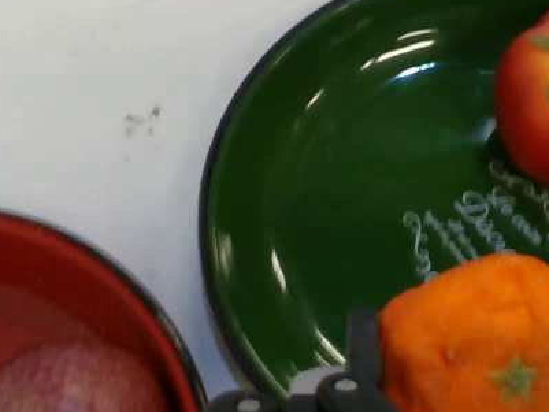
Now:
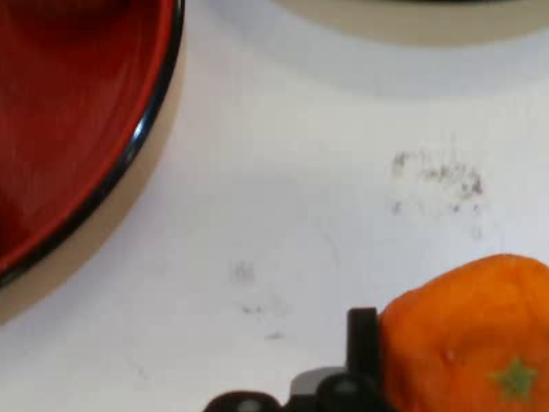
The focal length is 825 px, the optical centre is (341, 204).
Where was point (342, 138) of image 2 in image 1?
out of view
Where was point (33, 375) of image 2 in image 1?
out of view
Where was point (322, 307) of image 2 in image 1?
out of view
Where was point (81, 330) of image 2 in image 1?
out of view
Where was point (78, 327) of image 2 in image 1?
out of view
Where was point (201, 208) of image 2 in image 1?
out of view
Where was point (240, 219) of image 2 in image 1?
out of view
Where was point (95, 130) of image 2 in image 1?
out of view
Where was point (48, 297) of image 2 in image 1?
out of view
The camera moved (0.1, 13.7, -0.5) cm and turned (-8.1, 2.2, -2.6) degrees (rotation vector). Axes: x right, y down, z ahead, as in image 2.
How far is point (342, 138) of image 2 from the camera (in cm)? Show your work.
Match in image 1: out of view, so can't triangulate
Depth ≈ 31.7 cm
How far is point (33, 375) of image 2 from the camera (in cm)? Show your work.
Match in image 1: out of view, so can't triangulate
Depth ≈ 29.8 cm
